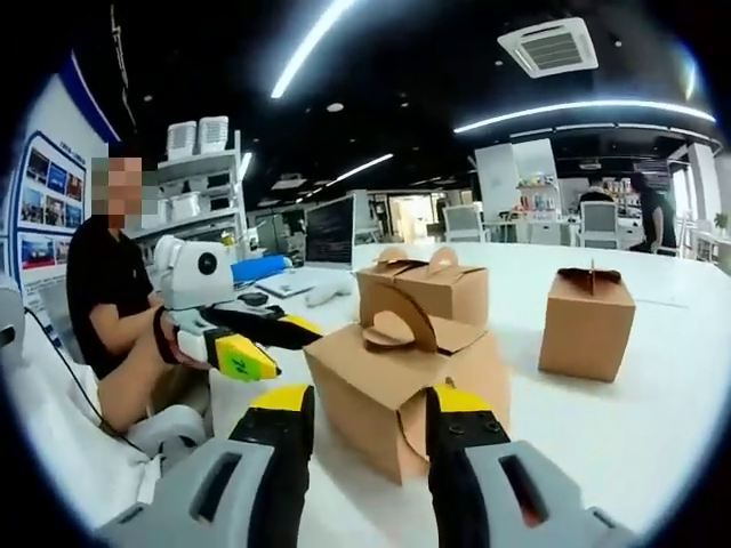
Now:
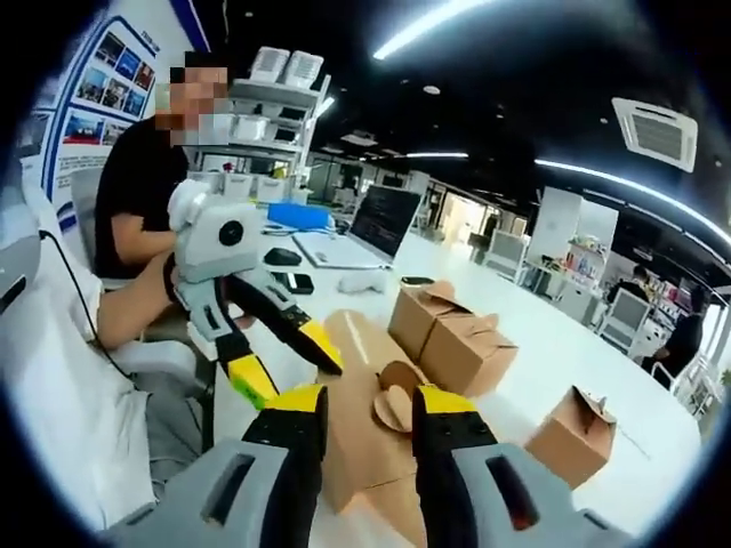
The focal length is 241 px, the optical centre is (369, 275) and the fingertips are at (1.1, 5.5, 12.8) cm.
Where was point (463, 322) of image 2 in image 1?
[421, 270]
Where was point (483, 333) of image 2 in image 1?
[444, 270]
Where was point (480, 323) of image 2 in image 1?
[436, 264]
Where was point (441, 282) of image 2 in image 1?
[390, 249]
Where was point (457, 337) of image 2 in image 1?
[419, 281]
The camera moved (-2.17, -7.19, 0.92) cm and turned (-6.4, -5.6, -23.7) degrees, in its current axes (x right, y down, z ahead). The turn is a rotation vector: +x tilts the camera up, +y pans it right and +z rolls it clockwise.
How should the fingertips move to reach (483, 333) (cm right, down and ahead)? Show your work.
Match in image 1: (444, 270)
Lens distortion: too large to triangulate
Depth by eye: about 29.5 cm
Right of the camera: about 15.5 cm
Down from the camera: about 8.0 cm
From the fingertips = (right, down, depth) - fingertips = (15.5, 8.0, 29.5) - (1.1, 5.5, 12.8) = (14.4, 2.5, 16.7) cm
Between the fingers? no
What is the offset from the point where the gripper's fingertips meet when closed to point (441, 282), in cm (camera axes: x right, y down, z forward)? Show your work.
Match in image 1: (390, 249)
Lens distortion: small
Corrected for the turn = (390, 249) rotated by (6.4, 5.6, 23.7) degrees = (429, 237)
Shift in y = 237 - 282 = -45 px
Pixels from centre = 237 - 275 = -38 px
Depth = (focal length * move down - pixels from centre * move ahead) / shift = (241 * (-7.19) - (-38) * 0.92) / (-45) = (-1732.79 - (-34.96)) / (-45) = -1697.83 / (-45) = 37.7 cm
Right of the camera: about 11.6 cm
Down from the camera: about 1.2 cm
From the fingertips = (right, down, depth) - fingertips = (11.6, 1.2, 37.7) - (1.1, 5.5, 12.8) = (10.5, -4.3, 24.9) cm
Between the fingers? no
